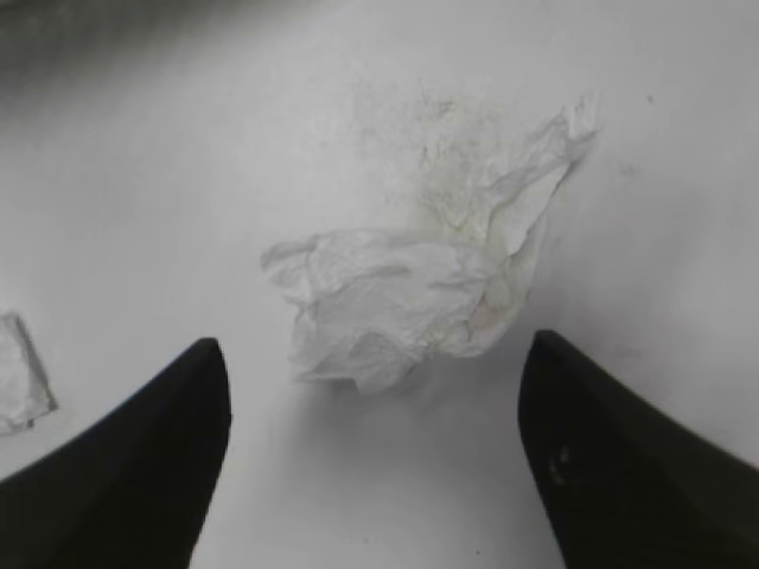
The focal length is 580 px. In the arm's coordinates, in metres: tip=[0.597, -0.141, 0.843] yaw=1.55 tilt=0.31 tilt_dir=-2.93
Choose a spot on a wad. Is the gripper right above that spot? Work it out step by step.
Wad: at (415, 291)
Going straight down, the gripper lands at: (386, 322)
Offset right in the picture ≈ 0.009 m
Offset up in the picture ≈ 0.009 m
Picture right, in the arm's axes = (cos(yaw), sin(yaw)) = (cos(1.55), sin(1.55)) = (0.021, 1.000)
Picture up, in the arm's axes = (-sin(yaw), cos(yaw)) = (-1.000, 0.021)
Move = offset right × picture right + offset up × picture up = 0.009 × (0.021, 1.000) + 0.009 × (-1.000, 0.021) = (-0.009, 0.009) m
Goal = tip + move = (0.597, -0.141) + (-0.009, 0.009) = (0.588, -0.132) m
Distance to move = √((-0.009)² + 0.009²) = 0.013 m
Lined up (within 0.02 m)? 0.013 < 0.02, so yes
